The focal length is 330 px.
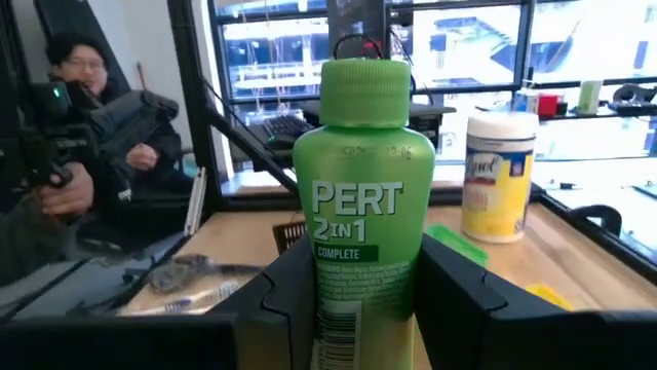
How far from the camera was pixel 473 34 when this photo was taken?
3216 mm

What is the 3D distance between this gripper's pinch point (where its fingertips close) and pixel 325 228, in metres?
0.03

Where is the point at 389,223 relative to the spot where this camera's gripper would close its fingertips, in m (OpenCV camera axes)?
(0.002, -0.010, -0.027)

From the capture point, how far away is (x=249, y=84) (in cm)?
352.1

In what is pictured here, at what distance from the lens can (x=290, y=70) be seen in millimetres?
3442

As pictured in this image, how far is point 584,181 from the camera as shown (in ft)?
9.84

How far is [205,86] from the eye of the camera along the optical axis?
698 mm

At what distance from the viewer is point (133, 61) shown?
302.3 cm

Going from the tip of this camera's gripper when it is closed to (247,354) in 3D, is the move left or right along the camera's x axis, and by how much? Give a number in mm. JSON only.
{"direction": "left", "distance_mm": 22}

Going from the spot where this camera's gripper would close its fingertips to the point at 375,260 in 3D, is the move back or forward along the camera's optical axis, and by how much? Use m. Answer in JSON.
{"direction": "back", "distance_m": 0.025}

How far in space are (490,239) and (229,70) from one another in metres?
3.48

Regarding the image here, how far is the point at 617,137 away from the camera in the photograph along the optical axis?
3187mm

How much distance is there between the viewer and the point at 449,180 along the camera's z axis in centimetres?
82.1

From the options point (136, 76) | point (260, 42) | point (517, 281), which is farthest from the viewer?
point (260, 42)

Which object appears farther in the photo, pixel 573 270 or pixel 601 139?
pixel 601 139

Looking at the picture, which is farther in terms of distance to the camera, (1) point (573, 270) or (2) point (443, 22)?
(2) point (443, 22)

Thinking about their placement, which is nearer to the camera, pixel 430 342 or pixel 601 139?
pixel 430 342

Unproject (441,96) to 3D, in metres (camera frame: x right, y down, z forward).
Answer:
(1.058, -0.910, 3.358)

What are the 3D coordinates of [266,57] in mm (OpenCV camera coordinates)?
(-716, -1326, 3416)

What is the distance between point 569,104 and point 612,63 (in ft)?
5.36

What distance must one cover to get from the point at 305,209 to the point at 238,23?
3.76 m

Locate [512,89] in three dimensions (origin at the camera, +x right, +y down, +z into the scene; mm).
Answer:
(1736, -954, 3283)

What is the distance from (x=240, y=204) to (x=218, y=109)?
0.701 feet

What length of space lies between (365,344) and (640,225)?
2943mm

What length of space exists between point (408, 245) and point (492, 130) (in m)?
0.49

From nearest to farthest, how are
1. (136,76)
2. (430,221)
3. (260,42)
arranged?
(430,221) → (136,76) → (260,42)

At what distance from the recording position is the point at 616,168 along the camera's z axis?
3.13m
